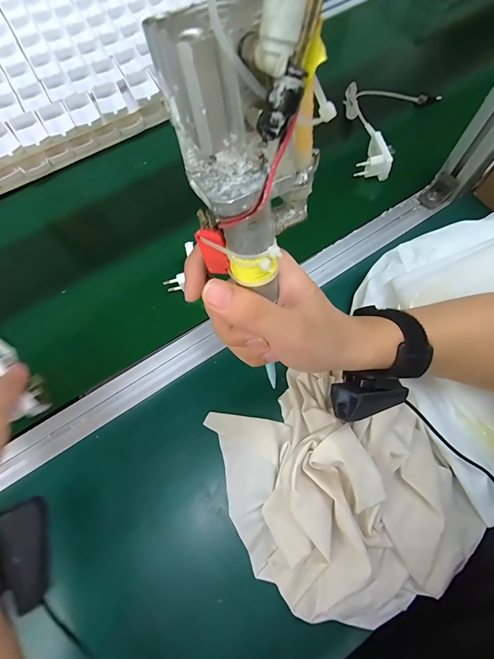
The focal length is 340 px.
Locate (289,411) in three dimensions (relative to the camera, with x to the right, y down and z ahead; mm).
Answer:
(46, 88, 361)

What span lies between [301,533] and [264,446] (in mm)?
84

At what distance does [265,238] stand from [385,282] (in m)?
0.267

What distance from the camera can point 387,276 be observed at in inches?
15.28

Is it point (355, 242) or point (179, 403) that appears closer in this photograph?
point (355, 242)

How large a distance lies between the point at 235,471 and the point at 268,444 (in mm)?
43

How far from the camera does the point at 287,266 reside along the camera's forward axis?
208mm

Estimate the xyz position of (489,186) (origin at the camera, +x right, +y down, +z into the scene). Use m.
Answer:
(0.319, -0.188, 0.444)

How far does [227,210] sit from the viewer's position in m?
0.137

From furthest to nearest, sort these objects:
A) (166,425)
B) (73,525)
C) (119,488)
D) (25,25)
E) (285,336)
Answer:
(25,25), (166,425), (119,488), (73,525), (285,336)

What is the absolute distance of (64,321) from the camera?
0.614 m

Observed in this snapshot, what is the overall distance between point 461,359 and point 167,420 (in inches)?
14.95

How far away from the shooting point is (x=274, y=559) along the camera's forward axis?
12.41 inches

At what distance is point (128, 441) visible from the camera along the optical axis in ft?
1.502

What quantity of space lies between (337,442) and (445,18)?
3.305 feet

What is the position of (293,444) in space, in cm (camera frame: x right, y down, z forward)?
(4.6, 11.3, 33.1)

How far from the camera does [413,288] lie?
0.354 m

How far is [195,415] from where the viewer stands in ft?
1.678

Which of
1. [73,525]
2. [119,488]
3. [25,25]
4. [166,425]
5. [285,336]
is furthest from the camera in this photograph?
[25,25]

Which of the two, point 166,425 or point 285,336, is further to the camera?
point 166,425

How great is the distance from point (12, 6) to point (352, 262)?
786 millimetres

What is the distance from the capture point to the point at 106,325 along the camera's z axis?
2.130 ft

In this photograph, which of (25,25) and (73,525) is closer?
(73,525)
